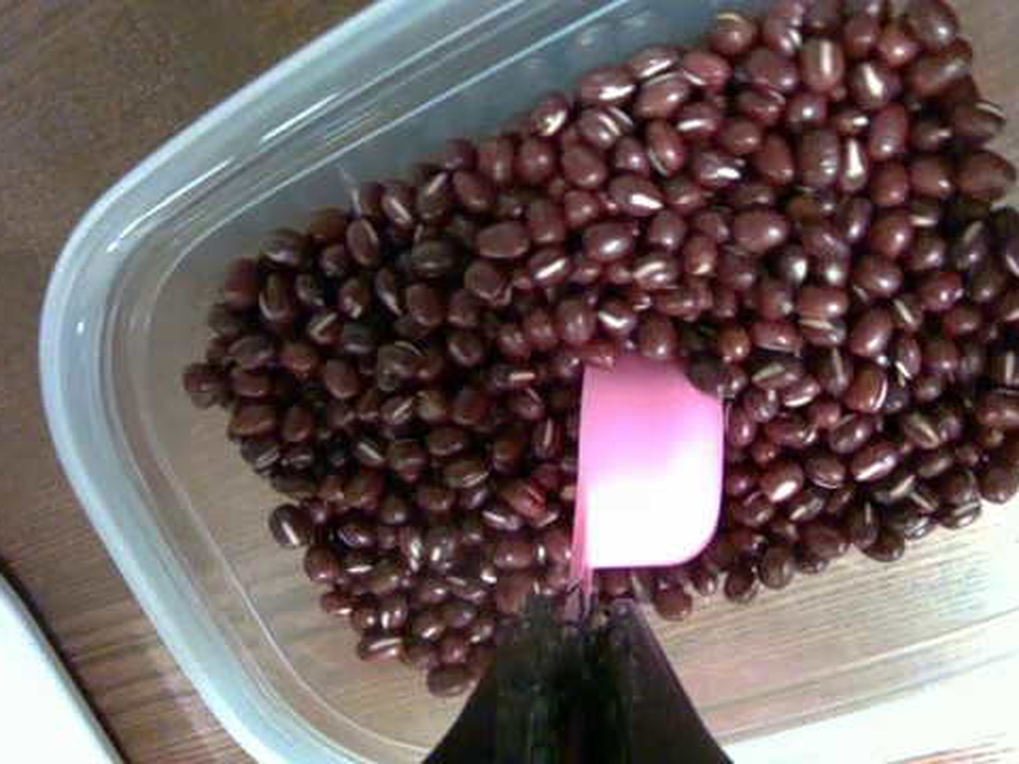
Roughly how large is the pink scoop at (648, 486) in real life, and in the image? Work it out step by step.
Real size: about 3.2 cm
Edge pixels: (645, 566), (655, 364)
Size in pixels = sqrt((655 - 645)^2 + (566 - 364)^2) = 202 px
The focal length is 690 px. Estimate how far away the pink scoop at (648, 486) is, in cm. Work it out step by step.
Depth = focal length * real size / size in pixels = 690 * 3.2 / 202 = 10.9 cm
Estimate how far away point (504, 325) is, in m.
0.113
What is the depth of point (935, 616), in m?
0.168
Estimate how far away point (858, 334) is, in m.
0.108
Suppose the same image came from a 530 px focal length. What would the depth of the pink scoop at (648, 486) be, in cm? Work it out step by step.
Depth = focal length * real size / size in pixels = 530 * 3.2 / 202 = 8.4 cm
